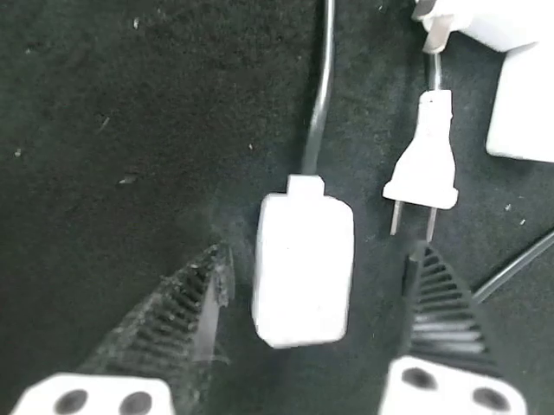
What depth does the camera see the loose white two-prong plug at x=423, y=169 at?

13.6 cm.

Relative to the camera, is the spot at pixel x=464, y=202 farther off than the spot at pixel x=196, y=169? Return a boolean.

True

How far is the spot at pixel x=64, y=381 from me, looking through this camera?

7.5 cm.

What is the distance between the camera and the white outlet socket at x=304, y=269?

12.2 cm.

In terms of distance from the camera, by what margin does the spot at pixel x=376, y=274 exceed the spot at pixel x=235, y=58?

2.8 cm.

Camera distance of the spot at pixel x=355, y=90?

14.0 cm.

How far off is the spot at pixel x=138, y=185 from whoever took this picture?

13.1 cm.

